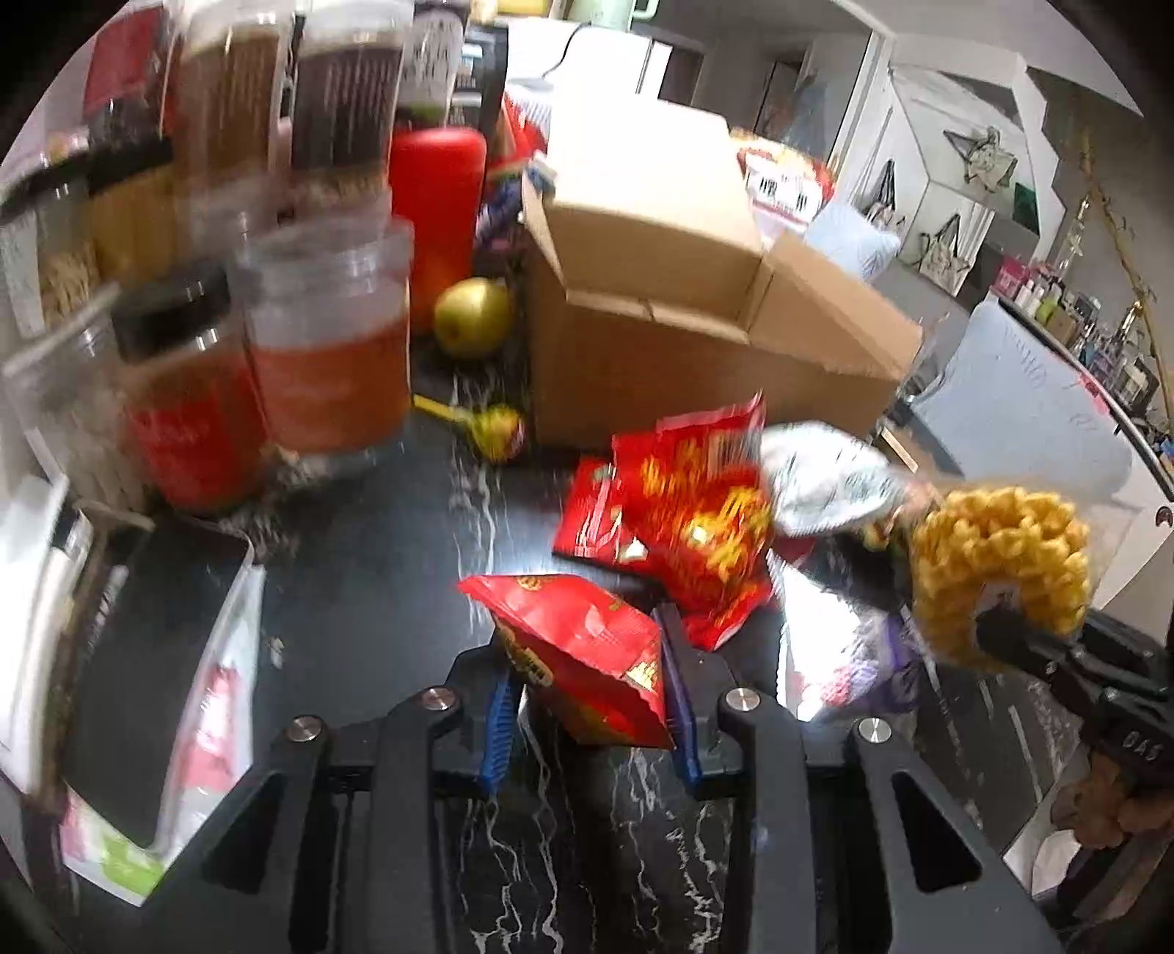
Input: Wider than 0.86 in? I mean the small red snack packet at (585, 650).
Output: yes
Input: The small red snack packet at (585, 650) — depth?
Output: approx. 3.6 in
